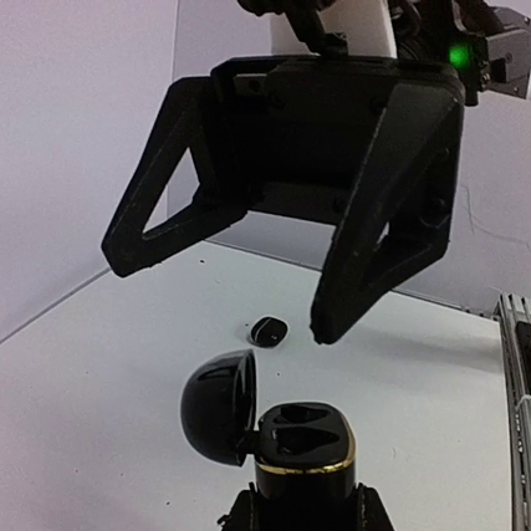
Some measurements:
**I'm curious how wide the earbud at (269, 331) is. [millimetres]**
47 millimetres

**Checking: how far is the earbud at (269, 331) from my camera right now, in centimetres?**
60.3 centimetres

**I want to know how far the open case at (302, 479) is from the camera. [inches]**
3.2 inches

